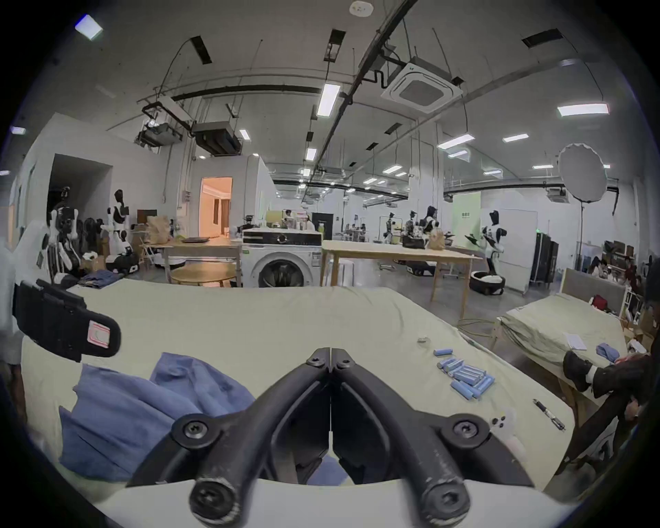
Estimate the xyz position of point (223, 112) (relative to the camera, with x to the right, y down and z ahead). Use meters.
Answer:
(-3.797, -5.412, 4.916)

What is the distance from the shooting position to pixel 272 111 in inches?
209.64

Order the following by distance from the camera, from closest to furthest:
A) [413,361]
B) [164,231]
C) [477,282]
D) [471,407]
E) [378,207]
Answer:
[471,407], [413,361], [164,231], [477,282], [378,207]

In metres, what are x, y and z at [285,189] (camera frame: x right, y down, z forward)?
(-1.918, -3.185, 7.820)

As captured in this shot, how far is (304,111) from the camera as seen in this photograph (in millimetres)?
5497

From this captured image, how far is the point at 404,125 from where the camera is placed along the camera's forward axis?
588.8 cm

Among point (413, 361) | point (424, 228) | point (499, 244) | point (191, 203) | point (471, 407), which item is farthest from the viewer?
point (191, 203)

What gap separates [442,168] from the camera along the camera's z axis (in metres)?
5.579

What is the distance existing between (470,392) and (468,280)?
1.929 metres

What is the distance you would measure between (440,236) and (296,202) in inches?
268.19

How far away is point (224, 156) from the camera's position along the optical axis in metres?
5.064

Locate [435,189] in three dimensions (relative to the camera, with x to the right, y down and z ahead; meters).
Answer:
(3.580, -2.549, 5.722)

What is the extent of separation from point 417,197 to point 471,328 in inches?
210.95

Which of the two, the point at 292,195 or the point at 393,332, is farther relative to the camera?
the point at 292,195

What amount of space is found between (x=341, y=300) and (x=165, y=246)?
142.3cm

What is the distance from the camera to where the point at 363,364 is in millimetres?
443

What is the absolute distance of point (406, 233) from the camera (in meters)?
5.236

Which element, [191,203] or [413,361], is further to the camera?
[191,203]

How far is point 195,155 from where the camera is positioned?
472.0cm

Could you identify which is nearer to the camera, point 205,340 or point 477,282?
point 205,340

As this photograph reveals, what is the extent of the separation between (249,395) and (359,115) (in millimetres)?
7752

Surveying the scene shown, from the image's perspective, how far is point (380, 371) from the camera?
0.416 m

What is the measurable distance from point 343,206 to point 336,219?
2.032 ft
